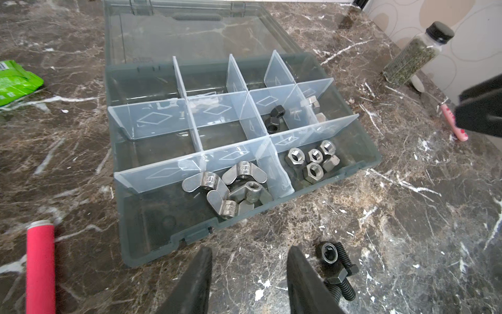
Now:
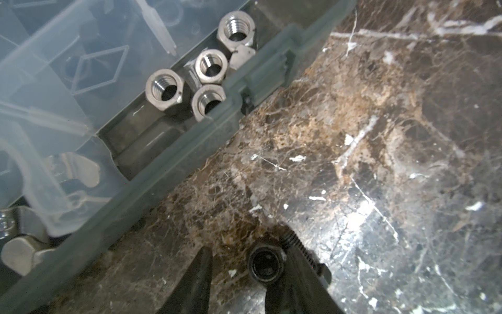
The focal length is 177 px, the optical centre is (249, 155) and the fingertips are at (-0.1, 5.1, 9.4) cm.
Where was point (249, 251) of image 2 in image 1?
[321, 244]
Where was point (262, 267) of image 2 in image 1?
[327, 254]
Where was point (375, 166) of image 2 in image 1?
[375, 229]
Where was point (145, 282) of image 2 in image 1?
[261, 243]
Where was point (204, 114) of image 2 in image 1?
[312, 175]
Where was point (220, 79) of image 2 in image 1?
[319, 162]
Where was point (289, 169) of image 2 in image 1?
[339, 214]
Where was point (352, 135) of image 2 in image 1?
[366, 211]
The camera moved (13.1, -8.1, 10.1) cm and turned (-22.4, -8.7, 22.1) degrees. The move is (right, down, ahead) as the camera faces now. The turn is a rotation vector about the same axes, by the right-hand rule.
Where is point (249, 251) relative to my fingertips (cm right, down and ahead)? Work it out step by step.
In image 1: (321, 244)
Lens distortion: small
With the camera's turn undone = (321, 244) rotated by (22.4, 8.7, -22.1) degrees = (363, 136)
Parallax in y = 136 - 251 = -115 px
Pixels from centre = 136 - 155 = -19 px
Depth = (focal length * move down - pixels from centre * move ahead) / parallax = (177 * (-8.1) - (-19) * 10.1) / (-115) = (-1433.7 - (-191.9)) / (-115) = -1241.8 / (-115) = 10.8 cm
Right of the camera: about 0.0 cm
Down from the camera: about 5.5 cm
Offset = (right, down, depth) - fingertips = (0.0, 5.5, 10.8) - (-0.1, 5.1, 9.4) = (0.1, 0.4, 1.4) cm
If I closed now, would that point be between the fingertips? maybe
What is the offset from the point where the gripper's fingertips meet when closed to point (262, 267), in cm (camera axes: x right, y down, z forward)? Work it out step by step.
In image 1: (327, 254)
Lens distortion: small
With the camera's turn undone = (327, 254) rotated by (22.4, 8.7, -22.1) degrees = (371, 143)
Parallax in y = 143 - 267 = -124 px
Pixels from centre = 143 - 155 = -12 px
Depth = (focal length * move down - pixels from centre * move ahead) / parallax = (177 * (-8.1) - (-12) * 10.1) / (-124) = (-1433.7 - (-121.2)) / (-124) = -1312.5 / (-124) = 10.6 cm
Right of the camera: about 0.8 cm
Down from the camera: about 6.3 cm
Offset = (right, down, depth) - fingertips = (0.8, 6.3, 10.6) - (-0.1, 5.1, 9.4) = (0.9, 1.2, 1.2) cm
If I closed now, would that point be between the fingertips? maybe
